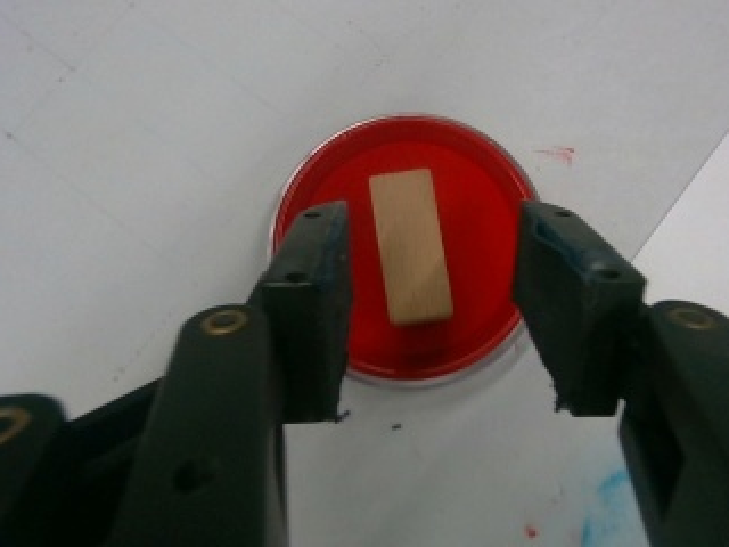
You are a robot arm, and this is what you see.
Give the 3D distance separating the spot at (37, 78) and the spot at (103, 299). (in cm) Best guess: 8.0cm.
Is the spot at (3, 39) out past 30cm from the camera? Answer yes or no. no
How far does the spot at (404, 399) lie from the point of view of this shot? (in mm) It's about 146mm away.
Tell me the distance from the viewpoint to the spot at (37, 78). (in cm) Estimated at 17.5cm.
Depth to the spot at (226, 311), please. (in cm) Its depth is about 8.0cm.
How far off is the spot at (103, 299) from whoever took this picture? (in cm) About 16.1cm from the camera.
